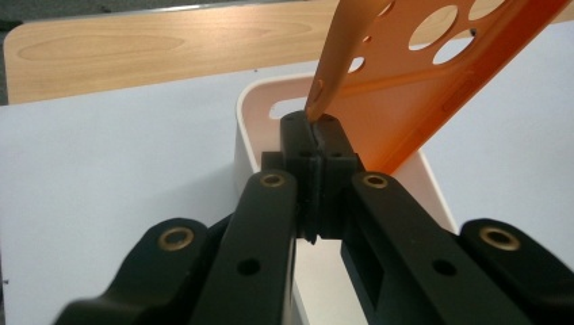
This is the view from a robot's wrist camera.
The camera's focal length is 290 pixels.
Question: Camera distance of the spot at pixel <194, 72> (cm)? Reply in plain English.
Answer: Measured from the camera, the spot at pixel <194, 72> is 28.1 centimeters away.

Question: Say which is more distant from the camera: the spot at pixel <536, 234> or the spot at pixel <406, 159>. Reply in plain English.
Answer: Comparing how far the spot at pixel <536, 234> and the spot at pixel <406, 159> are from the camera, the farther is the spot at pixel <536, 234>.

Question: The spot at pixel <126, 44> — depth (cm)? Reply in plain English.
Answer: The camera is separated from the spot at pixel <126, 44> by 27.6 centimeters.

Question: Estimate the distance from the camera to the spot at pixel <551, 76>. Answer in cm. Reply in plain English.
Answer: From the lens, the spot at pixel <551, 76> is about 37.5 centimeters away.

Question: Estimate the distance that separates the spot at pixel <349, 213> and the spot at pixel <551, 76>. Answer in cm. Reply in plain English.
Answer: The vector from the spot at pixel <349, 213> to the spot at pixel <551, 76> has a length of 45.1 centimeters.

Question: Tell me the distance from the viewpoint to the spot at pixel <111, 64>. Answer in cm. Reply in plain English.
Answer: The depth of the spot at pixel <111, 64> is 26.5 centimeters.

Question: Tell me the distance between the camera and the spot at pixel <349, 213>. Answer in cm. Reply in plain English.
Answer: The range from the camera to the spot at pixel <349, 213> is 8.4 centimeters.

